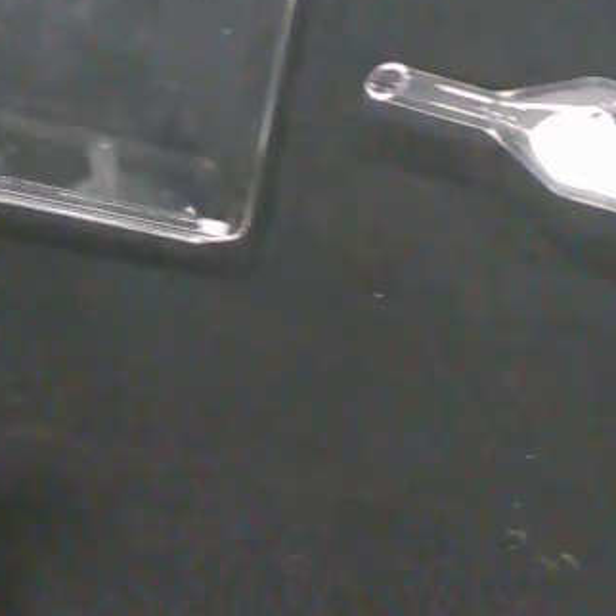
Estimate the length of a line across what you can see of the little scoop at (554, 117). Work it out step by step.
Actual span ≈ 2.9 cm
Edge pixels: (538, 179), (565, 81)
Span in pixels = √((565 − 538)² + (179 − 81)²) = 102 px
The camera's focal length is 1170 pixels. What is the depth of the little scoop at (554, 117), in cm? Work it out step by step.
Distance from the camera = focal length × actual span / span in pixels = 1170 × 2.9 / 102 = 33.3 cm
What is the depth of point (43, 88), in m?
0.324
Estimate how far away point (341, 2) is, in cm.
34.7
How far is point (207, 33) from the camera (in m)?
0.336
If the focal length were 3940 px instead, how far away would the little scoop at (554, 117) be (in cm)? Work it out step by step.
Distance from the camera = focal length × actual span / span in pixels = 3940 × 2.9 / 102 = 112.0 cm
